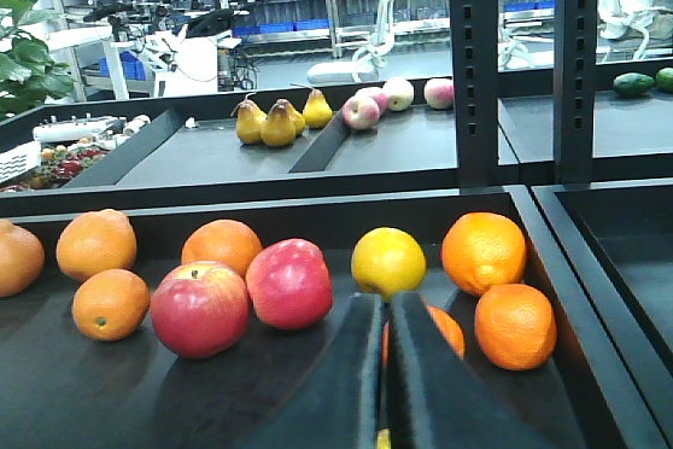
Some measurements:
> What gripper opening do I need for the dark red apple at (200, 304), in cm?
Around 9.3 centimeters, I'd say.
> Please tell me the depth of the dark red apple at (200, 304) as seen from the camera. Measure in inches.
Somewhere near 22.5 inches.
